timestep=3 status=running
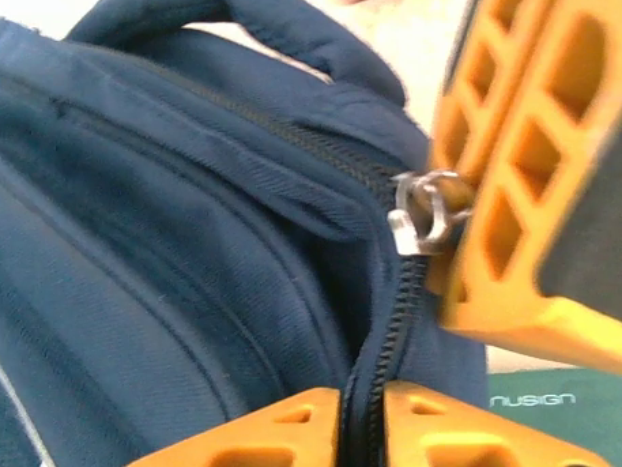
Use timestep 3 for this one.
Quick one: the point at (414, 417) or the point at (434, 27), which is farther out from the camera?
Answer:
The point at (434, 27)
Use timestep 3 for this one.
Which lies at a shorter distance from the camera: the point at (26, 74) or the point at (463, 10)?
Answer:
The point at (26, 74)
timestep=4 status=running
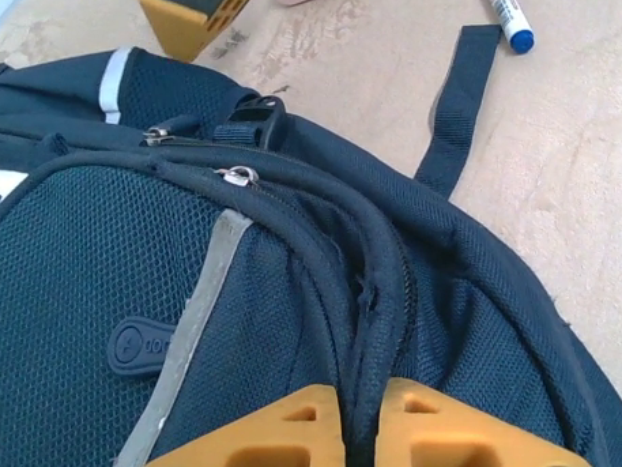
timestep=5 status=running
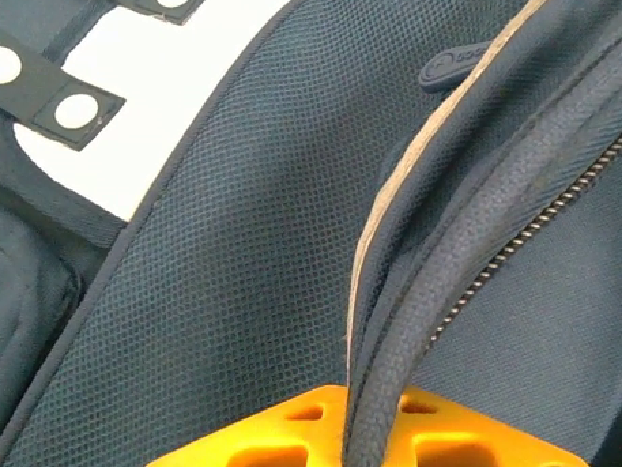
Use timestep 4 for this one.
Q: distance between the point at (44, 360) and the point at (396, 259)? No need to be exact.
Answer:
10 centimetres
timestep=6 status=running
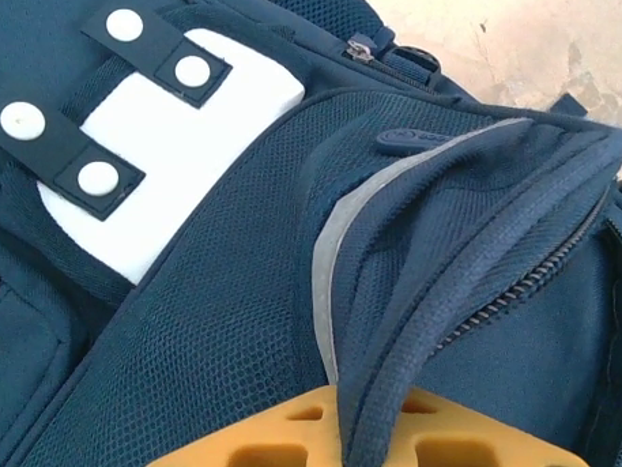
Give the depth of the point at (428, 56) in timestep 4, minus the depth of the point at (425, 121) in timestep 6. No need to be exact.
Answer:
14 centimetres
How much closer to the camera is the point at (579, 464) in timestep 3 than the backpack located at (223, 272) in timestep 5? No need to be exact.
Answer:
6 centimetres
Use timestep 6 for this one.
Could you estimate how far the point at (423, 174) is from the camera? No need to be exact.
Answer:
10 centimetres
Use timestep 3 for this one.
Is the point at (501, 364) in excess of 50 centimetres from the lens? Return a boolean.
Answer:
False
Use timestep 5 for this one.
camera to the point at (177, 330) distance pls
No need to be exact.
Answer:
12 centimetres
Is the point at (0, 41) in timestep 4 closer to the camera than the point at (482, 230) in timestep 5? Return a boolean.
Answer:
False
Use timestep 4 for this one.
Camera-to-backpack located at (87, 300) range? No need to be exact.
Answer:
14 centimetres
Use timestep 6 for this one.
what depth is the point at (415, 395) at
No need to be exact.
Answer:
8 centimetres
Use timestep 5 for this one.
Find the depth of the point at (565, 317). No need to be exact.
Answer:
14 centimetres
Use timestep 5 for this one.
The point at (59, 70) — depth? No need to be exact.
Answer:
18 centimetres
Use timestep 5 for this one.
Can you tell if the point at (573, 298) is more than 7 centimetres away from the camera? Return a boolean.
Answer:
True
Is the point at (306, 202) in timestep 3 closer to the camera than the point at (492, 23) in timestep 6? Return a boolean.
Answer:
True
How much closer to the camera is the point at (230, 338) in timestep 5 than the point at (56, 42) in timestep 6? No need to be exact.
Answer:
8 centimetres
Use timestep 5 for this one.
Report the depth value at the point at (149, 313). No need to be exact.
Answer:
12 centimetres
